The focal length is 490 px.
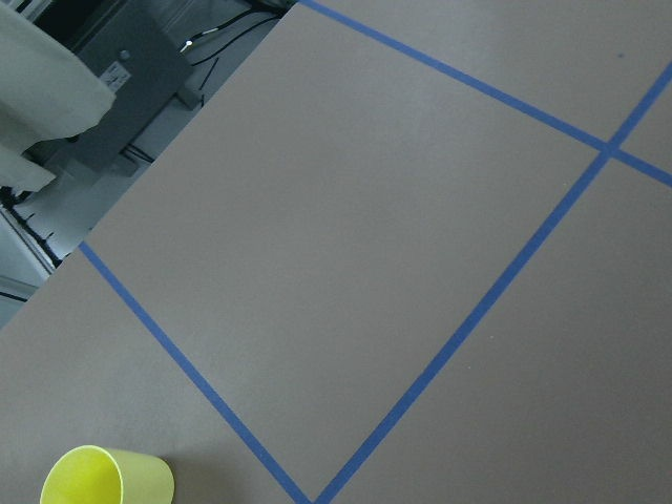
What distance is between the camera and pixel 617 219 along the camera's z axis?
1.329ft

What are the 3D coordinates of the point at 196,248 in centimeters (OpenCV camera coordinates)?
(-14.8, -0.6, 52.0)

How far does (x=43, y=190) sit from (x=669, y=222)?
1841 millimetres

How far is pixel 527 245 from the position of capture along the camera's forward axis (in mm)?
420

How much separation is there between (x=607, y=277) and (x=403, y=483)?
23.2 centimetres

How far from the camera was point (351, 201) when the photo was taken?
485 mm

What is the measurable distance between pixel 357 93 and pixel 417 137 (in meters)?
0.090

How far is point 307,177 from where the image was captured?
1.671 feet

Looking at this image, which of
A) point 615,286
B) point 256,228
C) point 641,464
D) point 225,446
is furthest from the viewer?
point 256,228

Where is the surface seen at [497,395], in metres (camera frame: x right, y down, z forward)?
(0.128, 0.112, 0.387)

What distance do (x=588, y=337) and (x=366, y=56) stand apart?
365 mm

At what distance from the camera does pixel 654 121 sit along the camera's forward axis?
0.423m

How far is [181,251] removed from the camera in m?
0.525

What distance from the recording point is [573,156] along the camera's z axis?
434mm

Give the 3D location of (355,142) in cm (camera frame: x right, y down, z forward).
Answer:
(2.0, -11.6, 50.7)

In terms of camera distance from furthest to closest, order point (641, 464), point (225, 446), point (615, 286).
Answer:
1. point (225, 446)
2. point (615, 286)
3. point (641, 464)

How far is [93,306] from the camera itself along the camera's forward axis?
0.534 metres

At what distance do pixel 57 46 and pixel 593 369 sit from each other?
3.374 feet

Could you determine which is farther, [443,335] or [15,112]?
[15,112]

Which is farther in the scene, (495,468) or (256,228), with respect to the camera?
(256,228)

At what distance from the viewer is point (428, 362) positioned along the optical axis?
0.411 metres

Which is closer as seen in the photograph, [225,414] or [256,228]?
[225,414]

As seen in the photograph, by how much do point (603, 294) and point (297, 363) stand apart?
26.4 cm
